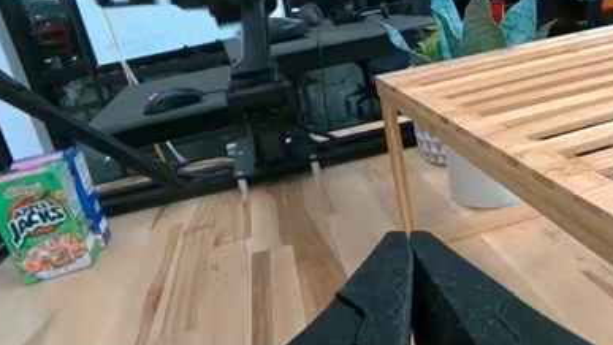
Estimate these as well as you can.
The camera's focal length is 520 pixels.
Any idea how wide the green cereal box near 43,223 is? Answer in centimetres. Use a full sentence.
The green cereal box near 43,223 has a width of 8.8 cm.
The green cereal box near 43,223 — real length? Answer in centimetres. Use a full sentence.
In the real world, the longest dimension of the green cereal box near 43,223 is about 12.5 cm.
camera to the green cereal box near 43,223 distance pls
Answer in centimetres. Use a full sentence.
The green cereal box near 43,223 has a depth from the camera of 57.0 cm.
